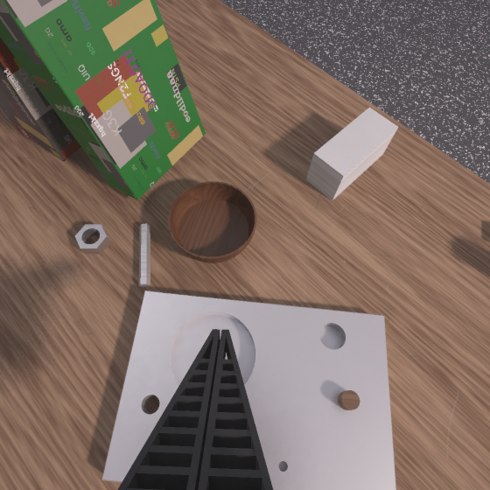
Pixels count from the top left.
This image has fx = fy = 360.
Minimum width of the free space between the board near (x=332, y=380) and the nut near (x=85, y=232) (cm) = 4
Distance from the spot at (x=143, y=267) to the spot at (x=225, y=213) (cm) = 6
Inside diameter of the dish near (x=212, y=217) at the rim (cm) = 5
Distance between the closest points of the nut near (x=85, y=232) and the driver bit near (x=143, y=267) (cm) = 2
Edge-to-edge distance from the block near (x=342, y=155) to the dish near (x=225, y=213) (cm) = 5
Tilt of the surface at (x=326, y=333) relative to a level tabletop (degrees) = 0
